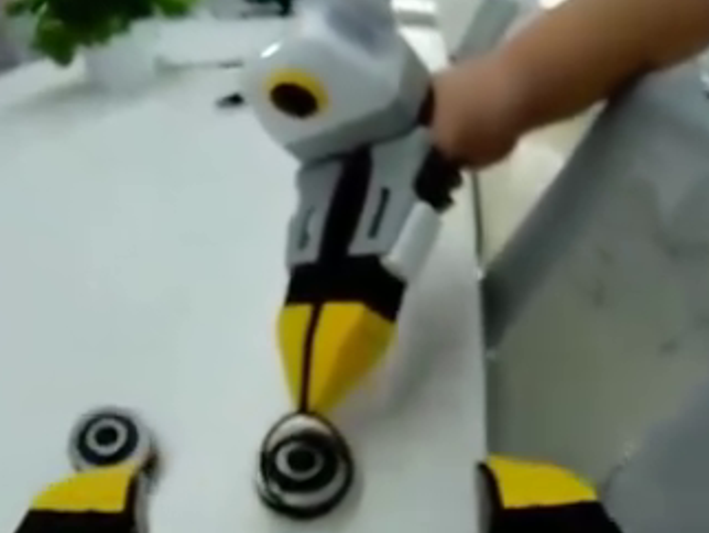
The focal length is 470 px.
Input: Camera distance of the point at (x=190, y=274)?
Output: Close to 31.3 cm.
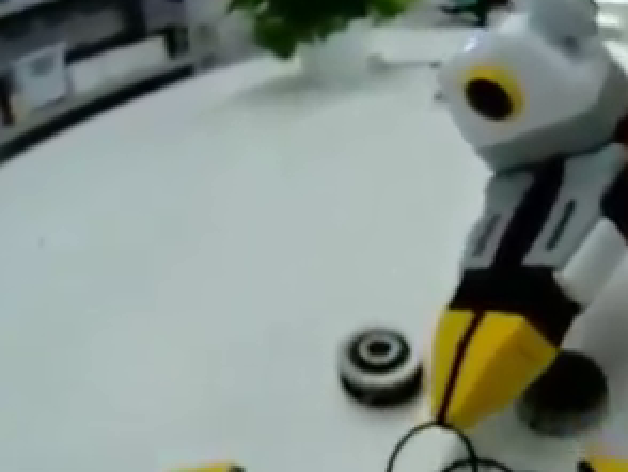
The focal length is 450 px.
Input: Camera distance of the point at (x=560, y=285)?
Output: Close to 14.6 cm.
